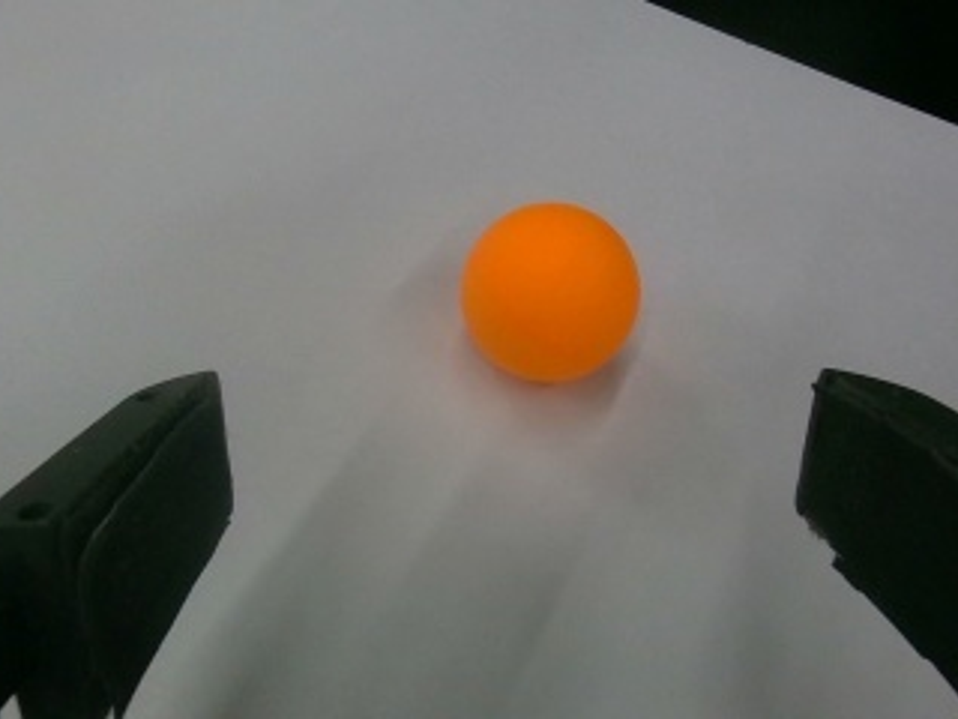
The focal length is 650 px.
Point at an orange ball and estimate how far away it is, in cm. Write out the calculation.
Position in the image: (549, 292)
Edge pixels: (462, 293), (639, 293)
Apparent size = 639 - 462 = 177 px
Actual size: about 3.7 cm
Distance from the camera = focal length * actual size / apparent size = 650 * 3.7 / 177 = 13.6 cm
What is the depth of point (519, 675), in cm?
11.8
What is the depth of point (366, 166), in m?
0.195
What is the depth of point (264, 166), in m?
0.189
